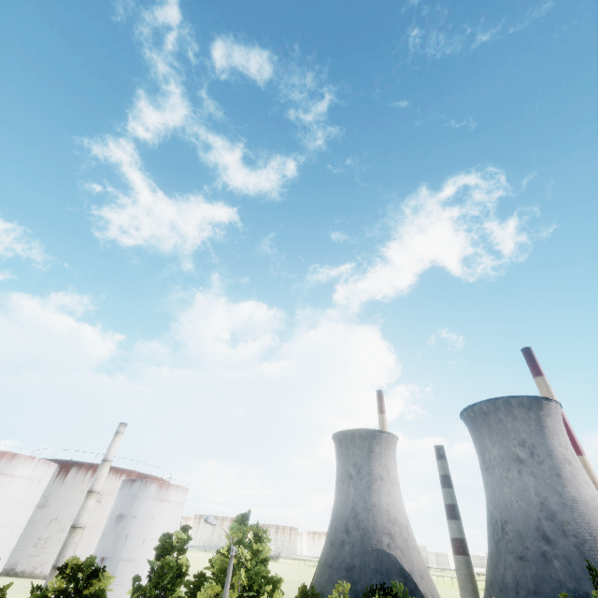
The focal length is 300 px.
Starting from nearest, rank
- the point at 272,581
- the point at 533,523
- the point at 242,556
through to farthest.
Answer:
the point at 242,556, the point at 272,581, the point at 533,523

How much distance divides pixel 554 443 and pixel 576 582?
26436 millimetres

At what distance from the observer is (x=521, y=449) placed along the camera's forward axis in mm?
71250

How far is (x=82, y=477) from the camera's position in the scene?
78.3 metres

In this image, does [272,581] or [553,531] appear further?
[553,531]

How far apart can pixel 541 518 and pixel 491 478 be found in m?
12.3

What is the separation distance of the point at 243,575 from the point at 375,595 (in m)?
9.38

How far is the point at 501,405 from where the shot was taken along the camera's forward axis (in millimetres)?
77875

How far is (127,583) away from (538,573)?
7383 centimetres

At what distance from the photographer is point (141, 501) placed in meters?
54.6

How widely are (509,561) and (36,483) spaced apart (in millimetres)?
89589

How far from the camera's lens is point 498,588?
61.1m

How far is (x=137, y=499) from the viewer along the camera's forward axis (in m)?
54.7

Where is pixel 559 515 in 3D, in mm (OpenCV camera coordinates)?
(53171, 44198, 61094)

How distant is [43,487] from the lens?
160 feet

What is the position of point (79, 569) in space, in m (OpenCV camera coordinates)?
(-20.48, 25.29, 27.95)

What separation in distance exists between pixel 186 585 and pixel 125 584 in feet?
121

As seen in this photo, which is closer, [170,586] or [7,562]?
[170,586]

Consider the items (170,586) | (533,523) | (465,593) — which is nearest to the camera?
(170,586)

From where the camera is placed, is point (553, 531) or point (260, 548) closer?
point (260, 548)

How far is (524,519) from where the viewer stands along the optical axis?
63.5 metres

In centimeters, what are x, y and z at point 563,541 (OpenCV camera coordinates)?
(5136, 4701, 5797)

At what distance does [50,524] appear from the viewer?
7162 cm
